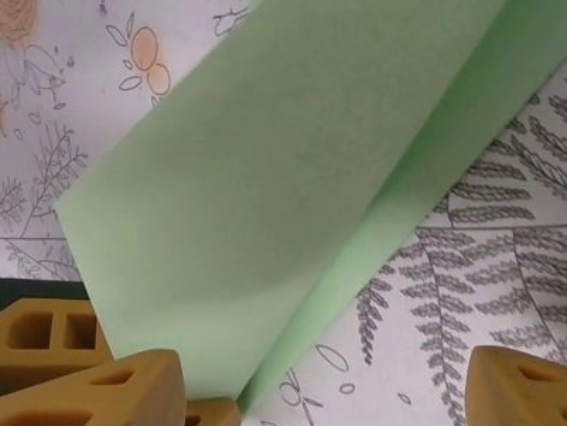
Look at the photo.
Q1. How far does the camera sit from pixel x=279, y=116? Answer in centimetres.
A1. About 10.0 cm from the camera.

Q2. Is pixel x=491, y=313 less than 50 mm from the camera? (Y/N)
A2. N

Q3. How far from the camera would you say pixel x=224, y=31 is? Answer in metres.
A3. Close to 0.136 m.

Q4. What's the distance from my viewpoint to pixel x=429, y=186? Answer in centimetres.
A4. 10.9 cm, roughly.

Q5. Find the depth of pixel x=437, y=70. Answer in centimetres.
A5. Its depth is about 9.2 cm.

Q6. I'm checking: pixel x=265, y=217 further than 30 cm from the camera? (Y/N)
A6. N

